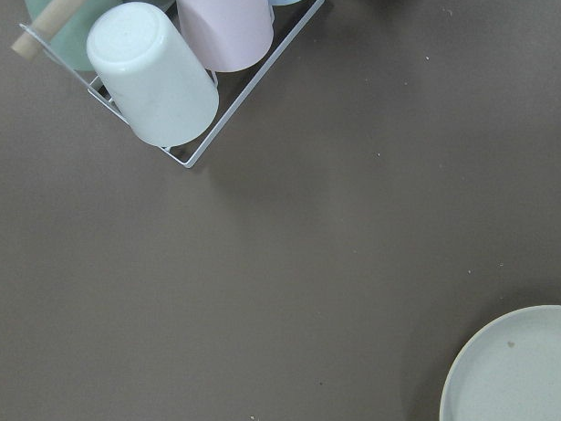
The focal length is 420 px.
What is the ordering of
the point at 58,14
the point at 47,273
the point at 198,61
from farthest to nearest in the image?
the point at 47,273
the point at 198,61
the point at 58,14

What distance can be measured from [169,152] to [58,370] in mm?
235

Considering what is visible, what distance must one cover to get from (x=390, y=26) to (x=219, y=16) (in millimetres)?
211

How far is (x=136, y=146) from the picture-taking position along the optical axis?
43.2 centimetres

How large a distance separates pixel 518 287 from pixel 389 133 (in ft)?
0.62

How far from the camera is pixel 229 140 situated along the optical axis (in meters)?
0.43

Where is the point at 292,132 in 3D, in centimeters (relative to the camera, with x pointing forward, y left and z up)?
(42.4, -1.2, 7.8)

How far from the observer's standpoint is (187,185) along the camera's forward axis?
42.3 centimetres

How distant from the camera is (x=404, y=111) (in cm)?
42.0

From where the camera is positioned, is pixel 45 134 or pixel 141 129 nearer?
pixel 141 129

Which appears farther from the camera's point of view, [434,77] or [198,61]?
[434,77]

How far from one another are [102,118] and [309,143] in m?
0.21

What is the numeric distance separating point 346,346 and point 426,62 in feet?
0.95

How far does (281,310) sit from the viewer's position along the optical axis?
1.316 feet

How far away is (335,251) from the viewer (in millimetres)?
406

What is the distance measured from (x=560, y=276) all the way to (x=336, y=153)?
0.24 metres

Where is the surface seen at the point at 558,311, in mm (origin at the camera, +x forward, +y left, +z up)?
(368, -245, -89)

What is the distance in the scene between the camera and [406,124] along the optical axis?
41.8 cm

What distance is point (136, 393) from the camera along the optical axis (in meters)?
0.40

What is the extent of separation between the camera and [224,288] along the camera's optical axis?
407 mm

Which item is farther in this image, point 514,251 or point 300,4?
point 300,4

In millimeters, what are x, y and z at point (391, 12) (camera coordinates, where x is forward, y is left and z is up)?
(435, -115, 204)

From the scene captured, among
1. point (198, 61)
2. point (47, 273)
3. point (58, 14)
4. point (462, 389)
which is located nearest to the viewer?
point (58, 14)
